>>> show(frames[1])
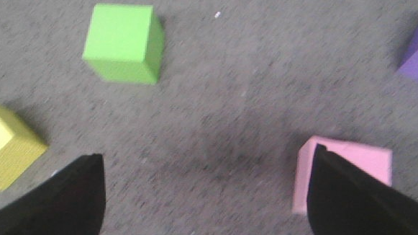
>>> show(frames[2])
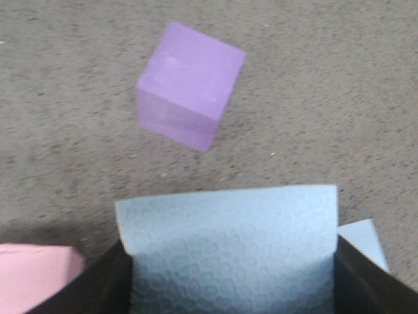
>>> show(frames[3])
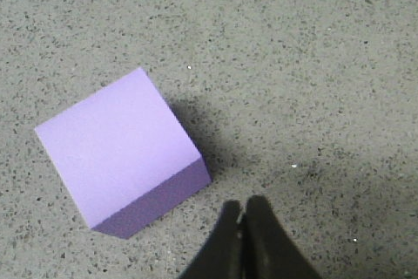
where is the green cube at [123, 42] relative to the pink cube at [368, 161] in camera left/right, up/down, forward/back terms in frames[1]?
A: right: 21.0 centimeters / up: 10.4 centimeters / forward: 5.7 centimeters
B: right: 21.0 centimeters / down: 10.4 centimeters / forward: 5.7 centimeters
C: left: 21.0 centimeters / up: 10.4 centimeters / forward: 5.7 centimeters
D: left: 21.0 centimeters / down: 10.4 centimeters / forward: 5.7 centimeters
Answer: C: left: 21.0 centimeters / up: 10.4 centimeters / forward: 5.7 centimeters
